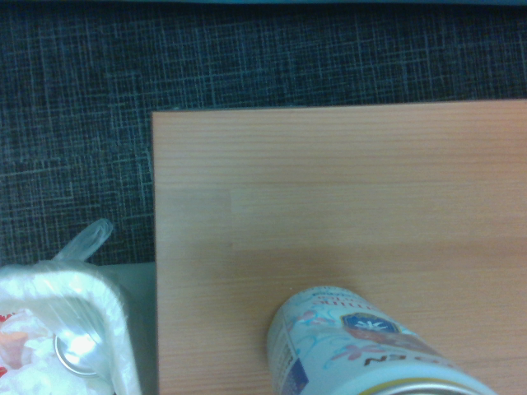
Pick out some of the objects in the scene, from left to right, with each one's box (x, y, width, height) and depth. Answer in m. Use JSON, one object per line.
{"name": "clear plastic bag", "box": [0, 220, 142, 175], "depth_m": 0.327}
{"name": "white trash bin", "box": [0, 259, 157, 136], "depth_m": 0.316}

